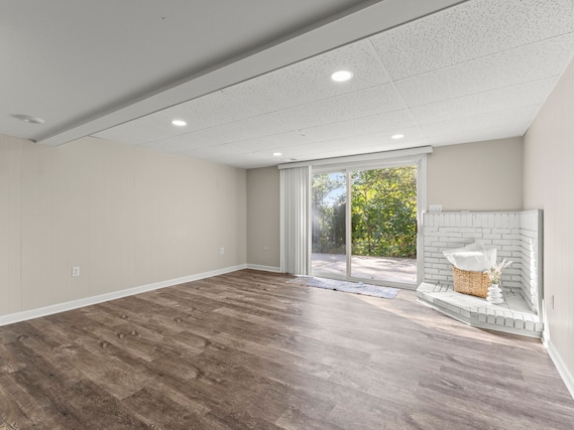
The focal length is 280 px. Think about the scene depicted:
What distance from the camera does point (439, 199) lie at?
424 centimetres

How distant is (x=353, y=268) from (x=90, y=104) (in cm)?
439

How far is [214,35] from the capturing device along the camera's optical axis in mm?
1624

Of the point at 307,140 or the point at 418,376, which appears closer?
the point at 418,376

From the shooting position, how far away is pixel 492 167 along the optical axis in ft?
12.7

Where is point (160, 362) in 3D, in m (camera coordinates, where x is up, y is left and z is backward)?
(-1.20, 1.03, -2.31)

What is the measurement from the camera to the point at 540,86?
2.27m

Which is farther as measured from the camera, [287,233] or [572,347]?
[287,233]

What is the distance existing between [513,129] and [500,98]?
1239 millimetres

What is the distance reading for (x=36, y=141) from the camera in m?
3.47

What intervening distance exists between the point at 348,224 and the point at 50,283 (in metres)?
4.42

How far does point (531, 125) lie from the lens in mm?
3197

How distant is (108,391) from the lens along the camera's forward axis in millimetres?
1921

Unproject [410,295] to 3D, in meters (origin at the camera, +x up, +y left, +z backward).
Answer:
(-1.18, -1.80, -4.10)

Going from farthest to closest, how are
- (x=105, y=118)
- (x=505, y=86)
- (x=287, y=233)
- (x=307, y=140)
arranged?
(x=287, y=233) → (x=307, y=140) → (x=105, y=118) → (x=505, y=86)

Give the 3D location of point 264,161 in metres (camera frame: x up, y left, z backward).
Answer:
(1.05, 0.43, -5.52)

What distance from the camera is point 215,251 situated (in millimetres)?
5700

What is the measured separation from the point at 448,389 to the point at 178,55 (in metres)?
2.86

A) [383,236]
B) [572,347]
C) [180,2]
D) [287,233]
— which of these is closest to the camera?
[180,2]

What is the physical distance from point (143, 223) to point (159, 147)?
1.22 m

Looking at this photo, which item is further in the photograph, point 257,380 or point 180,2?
point 257,380

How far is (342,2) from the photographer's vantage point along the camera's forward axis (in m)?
1.37

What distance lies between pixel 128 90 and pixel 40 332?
8.64 feet
